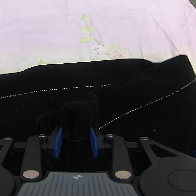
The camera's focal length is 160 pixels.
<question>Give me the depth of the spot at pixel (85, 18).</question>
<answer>30.5 centimeters</answer>
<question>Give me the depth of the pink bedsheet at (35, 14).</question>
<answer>28.0 centimeters</answer>
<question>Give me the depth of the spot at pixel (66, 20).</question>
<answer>29.0 centimeters</answer>
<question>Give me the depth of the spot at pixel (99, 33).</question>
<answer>29.5 centimeters</answer>
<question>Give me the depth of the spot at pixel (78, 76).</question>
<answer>19.9 centimeters</answer>
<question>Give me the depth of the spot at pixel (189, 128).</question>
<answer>21.7 centimeters</answer>
